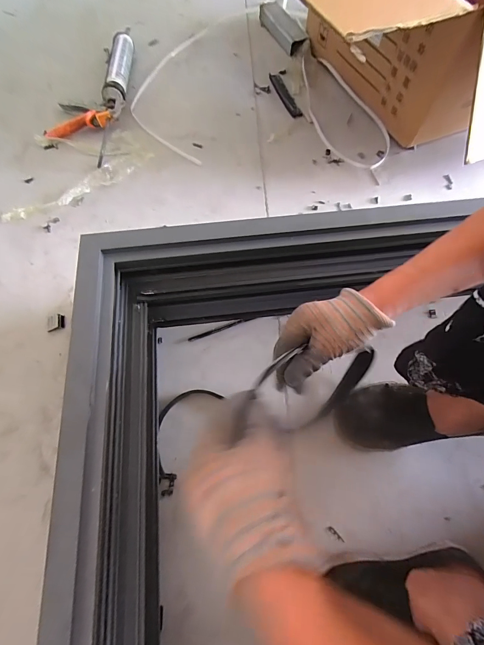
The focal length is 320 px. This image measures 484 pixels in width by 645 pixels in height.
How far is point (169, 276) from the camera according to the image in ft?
1.364

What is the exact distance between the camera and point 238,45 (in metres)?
0.906

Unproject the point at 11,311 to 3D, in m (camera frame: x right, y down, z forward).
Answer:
(-0.427, -0.020, 0.588)

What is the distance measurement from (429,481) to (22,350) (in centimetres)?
70.2

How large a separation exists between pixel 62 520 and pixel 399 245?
46.6 cm

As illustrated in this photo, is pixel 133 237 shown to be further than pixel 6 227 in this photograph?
No

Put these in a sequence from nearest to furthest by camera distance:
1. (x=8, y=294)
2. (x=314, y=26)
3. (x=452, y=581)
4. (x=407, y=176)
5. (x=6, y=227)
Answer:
(x=452, y=581)
(x=8, y=294)
(x=6, y=227)
(x=407, y=176)
(x=314, y=26)

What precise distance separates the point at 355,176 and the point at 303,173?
0.387 feet

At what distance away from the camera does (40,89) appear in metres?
0.863

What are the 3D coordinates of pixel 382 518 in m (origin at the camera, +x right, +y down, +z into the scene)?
(0.201, 0.280, 0.453)

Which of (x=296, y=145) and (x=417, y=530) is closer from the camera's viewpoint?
(x=417, y=530)

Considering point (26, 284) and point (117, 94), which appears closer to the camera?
point (26, 284)

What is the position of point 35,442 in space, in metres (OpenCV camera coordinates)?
(-0.326, 0.191, 0.503)

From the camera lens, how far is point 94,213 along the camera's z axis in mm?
686

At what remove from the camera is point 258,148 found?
77.0 cm

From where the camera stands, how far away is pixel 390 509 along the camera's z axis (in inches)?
18.11

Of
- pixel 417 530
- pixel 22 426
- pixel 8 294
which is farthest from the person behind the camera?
pixel 8 294

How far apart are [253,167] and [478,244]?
560 mm

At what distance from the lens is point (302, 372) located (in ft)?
1.082

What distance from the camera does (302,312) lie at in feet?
1.093

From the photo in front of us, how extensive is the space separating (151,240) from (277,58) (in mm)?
860

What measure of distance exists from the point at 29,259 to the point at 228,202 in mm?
424

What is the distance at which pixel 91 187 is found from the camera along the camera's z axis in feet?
2.302
